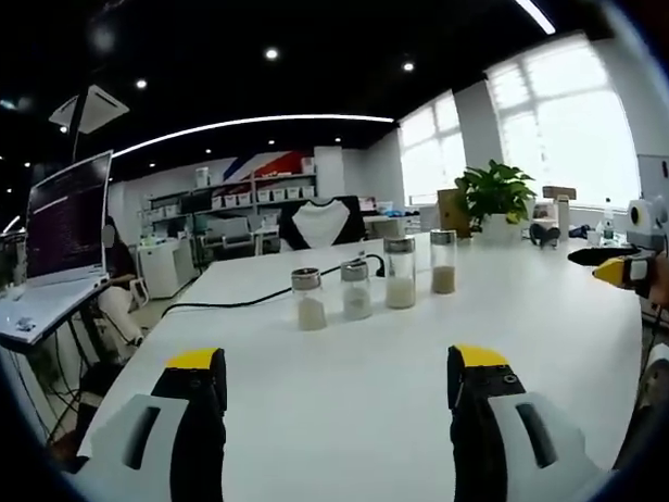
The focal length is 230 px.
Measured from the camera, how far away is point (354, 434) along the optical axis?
0.145 meters

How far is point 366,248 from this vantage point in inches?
39.33

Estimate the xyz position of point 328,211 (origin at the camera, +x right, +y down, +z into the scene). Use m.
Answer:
(-0.033, -0.220, 1.257)

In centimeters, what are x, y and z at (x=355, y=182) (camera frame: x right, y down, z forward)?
(50.2, -164.5, 527.1)

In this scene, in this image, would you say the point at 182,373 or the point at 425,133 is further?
the point at 425,133

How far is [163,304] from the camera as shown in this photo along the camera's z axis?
7.570 feet

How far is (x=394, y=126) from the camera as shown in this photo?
4026 millimetres

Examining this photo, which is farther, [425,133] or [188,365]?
[425,133]

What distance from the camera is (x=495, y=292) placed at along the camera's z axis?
0.368 meters

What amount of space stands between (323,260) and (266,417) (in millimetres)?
684

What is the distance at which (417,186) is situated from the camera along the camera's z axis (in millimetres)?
3756

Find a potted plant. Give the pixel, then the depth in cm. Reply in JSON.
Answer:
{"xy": [495, 198], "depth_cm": 77.2}

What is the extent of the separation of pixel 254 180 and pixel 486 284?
4967mm

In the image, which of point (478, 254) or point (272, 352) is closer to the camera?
point (272, 352)

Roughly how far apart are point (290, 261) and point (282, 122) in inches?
170.57

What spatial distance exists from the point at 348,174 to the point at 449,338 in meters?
5.309

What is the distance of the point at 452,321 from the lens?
12.10 inches

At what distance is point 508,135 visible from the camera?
1789 millimetres
